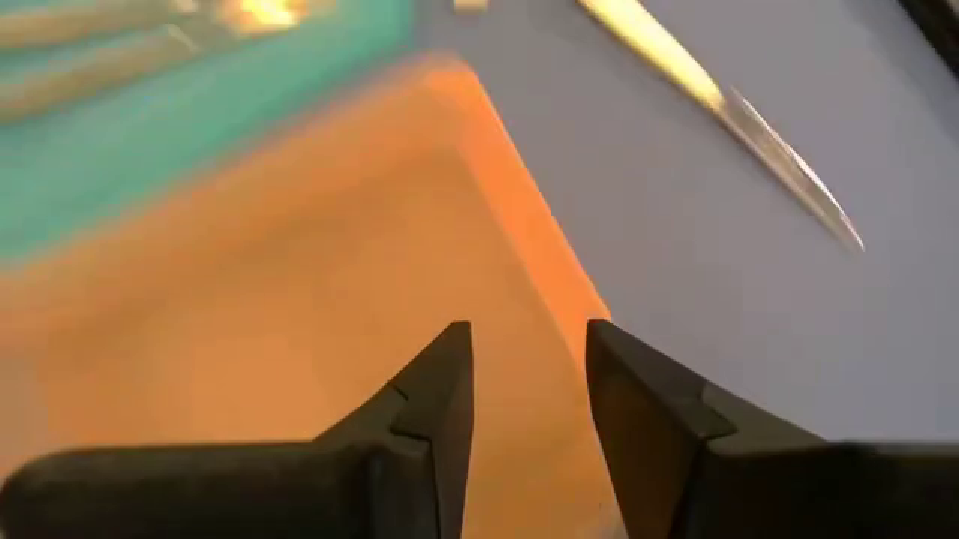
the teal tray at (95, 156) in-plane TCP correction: Left: 20.1 cm, up: 2.4 cm
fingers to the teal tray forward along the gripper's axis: 14.8 cm
